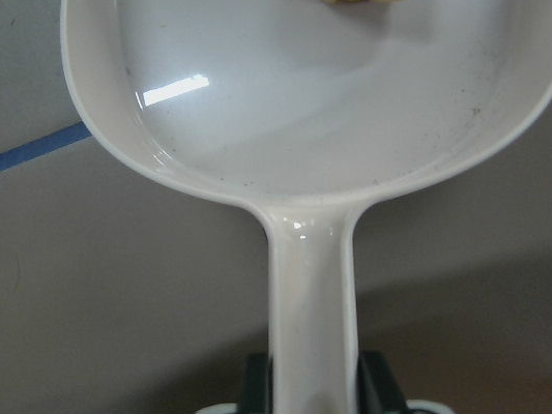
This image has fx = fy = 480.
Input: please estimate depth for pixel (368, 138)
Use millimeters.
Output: Maybe 236 mm.
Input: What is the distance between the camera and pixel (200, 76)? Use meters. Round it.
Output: Approximately 0.26 m.
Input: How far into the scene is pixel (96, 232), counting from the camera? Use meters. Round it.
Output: About 0.28 m.
